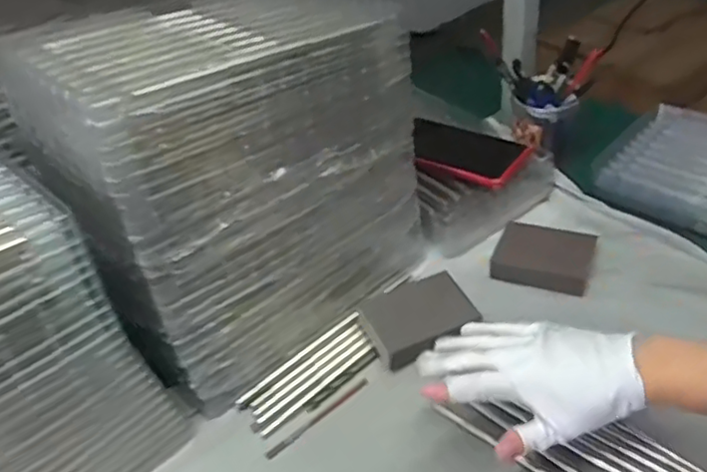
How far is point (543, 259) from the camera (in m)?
0.639
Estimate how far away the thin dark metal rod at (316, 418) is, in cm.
56.2
